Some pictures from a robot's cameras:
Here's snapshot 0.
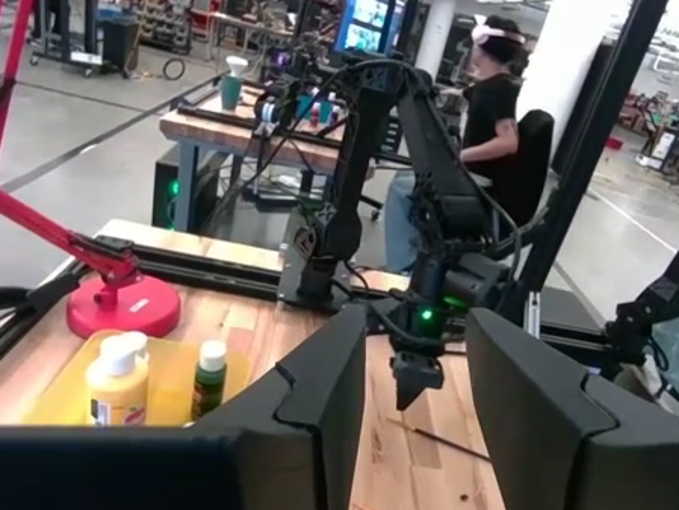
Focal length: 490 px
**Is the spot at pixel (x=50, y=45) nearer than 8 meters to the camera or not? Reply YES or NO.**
YES

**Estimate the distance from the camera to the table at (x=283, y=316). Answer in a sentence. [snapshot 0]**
The table at (x=283, y=316) sits 0.813 meters from the camera.

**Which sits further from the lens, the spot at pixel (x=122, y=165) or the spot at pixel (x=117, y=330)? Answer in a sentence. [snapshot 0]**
Of the pair the spot at pixel (x=117, y=330) and the spot at pixel (x=122, y=165), the one farther out is the spot at pixel (x=122, y=165).

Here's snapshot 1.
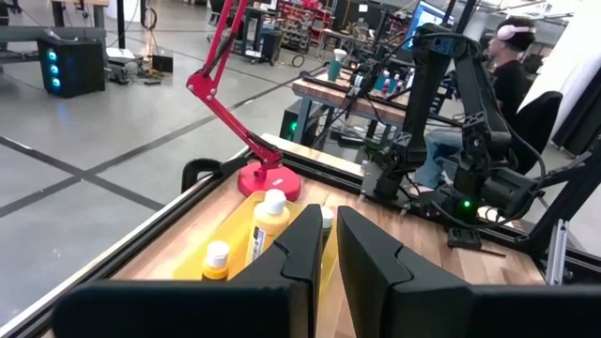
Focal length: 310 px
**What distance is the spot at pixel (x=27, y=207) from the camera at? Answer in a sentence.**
The scene depth at the spot at pixel (x=27, y=207) is 1.568 meters.

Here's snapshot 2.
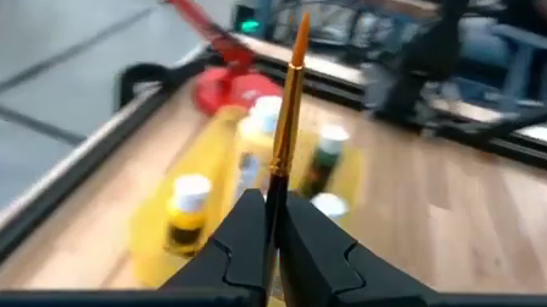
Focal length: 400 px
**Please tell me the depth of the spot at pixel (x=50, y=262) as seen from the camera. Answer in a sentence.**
The distance between the lens and the spot at pixel (x=50, y=262) is 0.351 meters.

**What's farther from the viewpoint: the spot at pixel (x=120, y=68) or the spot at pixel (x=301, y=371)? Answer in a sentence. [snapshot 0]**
Between the spot at pixel (x=120, y=68) and the spot at pixel (x=301, y=371), the more distant from the lens is the spot at pixel (x=120, y=68).

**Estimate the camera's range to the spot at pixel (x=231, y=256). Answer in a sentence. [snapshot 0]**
The scene depth at the spot at pixel (x=231, y=256) is 0.938 meters.

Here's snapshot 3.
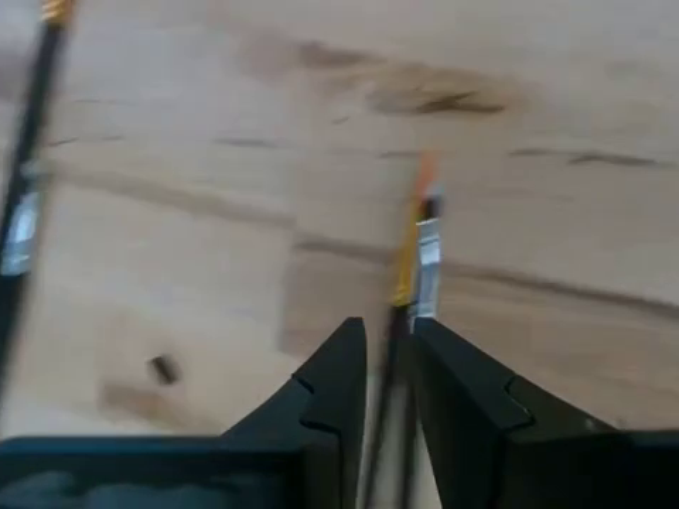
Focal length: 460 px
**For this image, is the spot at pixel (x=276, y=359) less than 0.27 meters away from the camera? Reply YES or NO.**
YES

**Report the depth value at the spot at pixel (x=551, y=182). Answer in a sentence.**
The camera sees the spot at pixel (x=551, y=182) at a depth of 0.107 meters.

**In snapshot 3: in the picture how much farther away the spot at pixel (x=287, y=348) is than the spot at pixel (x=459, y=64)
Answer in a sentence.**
The depth gap between the spot at pixel (x=459, y=64) and the farther spot at pixel (x=287, y=348) is 0.035 meters.

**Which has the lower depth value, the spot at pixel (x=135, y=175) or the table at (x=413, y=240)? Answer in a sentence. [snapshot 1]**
Weighing the spot at pixel (x=135, y=175) against the table at (x=413, y=240) for camera distance, the nearer is the table at (x=413, y=240).

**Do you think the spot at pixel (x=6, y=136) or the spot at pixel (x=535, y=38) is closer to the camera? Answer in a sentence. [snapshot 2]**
When the spot at pixel (x=6, y=136) and the spot at pixel (x=535, y=38) are compared by distance to the camera, the closer is the spot at pixel (x=6, y=136).

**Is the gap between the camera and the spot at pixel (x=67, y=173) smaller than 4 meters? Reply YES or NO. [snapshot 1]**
YES

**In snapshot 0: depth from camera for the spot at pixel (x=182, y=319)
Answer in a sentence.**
From where the picture was taken, the spot at pixel (x=182, y=319) is about 0.750 meters away.

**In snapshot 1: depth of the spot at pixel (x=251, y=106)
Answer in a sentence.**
The spot at pixel (x=251, y=106) is at a depth of 3.709 meters.

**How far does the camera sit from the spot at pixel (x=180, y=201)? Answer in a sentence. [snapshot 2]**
In camera coordinates, the spot at pixel (x=180, y=201) has a depth of 0.331 meters.

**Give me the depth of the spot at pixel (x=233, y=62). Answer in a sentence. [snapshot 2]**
Measured from the camera, the spot at pixel (x=233, y=62) is 0.595 meters away.

